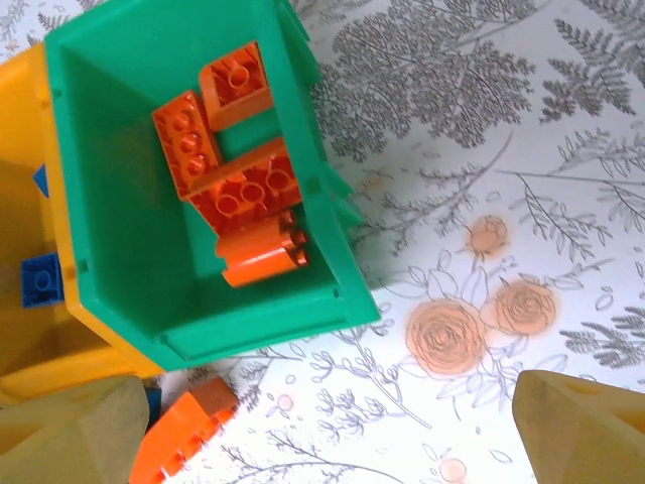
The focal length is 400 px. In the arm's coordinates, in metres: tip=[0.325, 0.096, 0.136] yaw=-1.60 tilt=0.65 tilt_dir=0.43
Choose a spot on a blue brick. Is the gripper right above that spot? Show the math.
Blue brick: at (38, 271)
Spot straight below the gripper: (402, 338)
Gap right in the image ≈ -0.231 m
Gap up in the image ≈ 0.041 m
Image right, in the arm's axes = (cos(yaw), sin(yaw)) = (cos(-1.60), sin(-1.60)) = (-0.029, -1.000)
Image up, in the arm's axes = (-sin(yaw), cos(yaw)) = (1.000, -0.029)
Move = gap right × image right + gap up × image up = -0.231 × (-0.029, -1.000) + 0.041 × (1.000, -0.029) = (0.048, 0.230) m
New position = tip + move = (0.325, 0.096) + (0.048, 0.230) = (0.373, 0.326) m
Distance to move = √(0.048² + 0.230²) = 0.235 m
Lined up (within 0.02 m)? 0.235 ≥ 0.02, so no
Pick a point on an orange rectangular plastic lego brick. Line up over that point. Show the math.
Orange rectangular plastic lego brick: at (191, 150)
Spot straight below the gripper: (402, 338)
Gap right in the image ≈ -0.117 m
Gap up in the image ≈ 0.111 m
Image right, in the arm's axes = (cos(yaw), sin(yaw)) = (cos(-1.60), sin(-1.60)) = (-0.029, -1.000)
Image up, in the arm's axes = (-sin(yaw), cos(yaw)) = (1.000, -0.029)
Move = gap right × image right + gap up × image up = -0.117 × (-0.029, -1.000) + 0.111 × (1.000, -0.029) = (0.114, 0.114) m
New position = tip + move = (0.325, 0.096) + (0.114, 0.114) = (0.439, 0.210) m
Distance to move = √(0.114² + 0.114²) = 0.161 m
Lined up before the move (within 0.02 m)? 0.161 ≥ 0.02, so no
